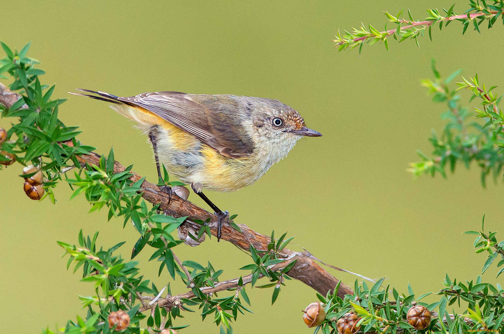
I want to know how far the small bird is from the camera. Write numbers in words.
=> twenty centimetres
How long would the small bird be if I held it up to a ruler? Write numbers in words.
=> nine centimetres
